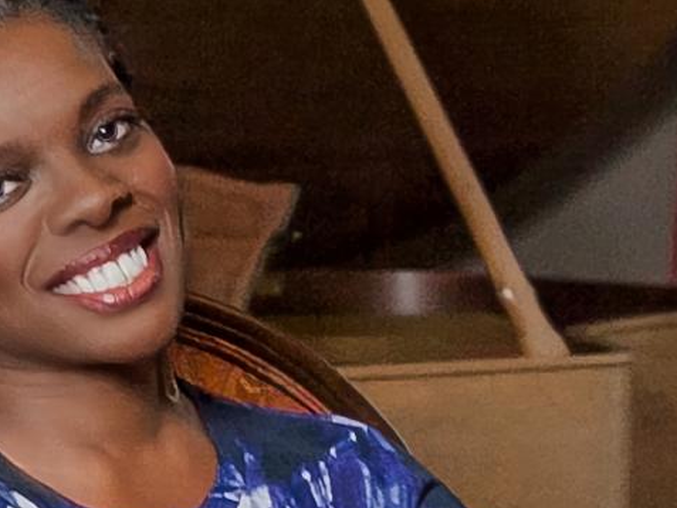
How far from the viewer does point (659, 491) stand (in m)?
2.99

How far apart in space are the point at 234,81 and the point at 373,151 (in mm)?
332

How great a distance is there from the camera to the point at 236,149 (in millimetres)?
3483

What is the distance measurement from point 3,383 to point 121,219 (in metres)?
0.14

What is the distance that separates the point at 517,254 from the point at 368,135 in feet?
3.04

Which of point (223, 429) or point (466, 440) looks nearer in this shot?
point (223, 429)

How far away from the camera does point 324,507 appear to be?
1514 millimetres

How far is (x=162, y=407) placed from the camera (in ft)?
4.97

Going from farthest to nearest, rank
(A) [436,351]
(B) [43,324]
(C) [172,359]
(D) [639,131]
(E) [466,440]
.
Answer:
(D) [639,131], (A) [436,351], (E) [466,440], (C) [172,359], (B) [43,324]

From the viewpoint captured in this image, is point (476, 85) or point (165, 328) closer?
point (165, 328)

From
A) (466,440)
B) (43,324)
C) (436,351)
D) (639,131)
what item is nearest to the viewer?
(43,324)

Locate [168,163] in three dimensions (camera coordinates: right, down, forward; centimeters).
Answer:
(-11, -6, 148)

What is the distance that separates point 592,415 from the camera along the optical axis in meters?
2.69

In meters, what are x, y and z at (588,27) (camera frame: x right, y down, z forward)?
(0.38, -0.35, 3.53)

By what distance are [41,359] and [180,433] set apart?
4.7 inches

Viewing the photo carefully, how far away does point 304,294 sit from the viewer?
11.8ft

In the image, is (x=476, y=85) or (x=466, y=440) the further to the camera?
(x=476, y=85)

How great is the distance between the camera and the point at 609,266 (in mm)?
4228

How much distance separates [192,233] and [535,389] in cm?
49

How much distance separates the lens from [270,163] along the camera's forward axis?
354 centimetres

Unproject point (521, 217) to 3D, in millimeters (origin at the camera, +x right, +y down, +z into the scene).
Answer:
(345, -69, 4323)

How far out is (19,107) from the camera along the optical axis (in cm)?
142

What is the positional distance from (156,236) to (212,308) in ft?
1.23
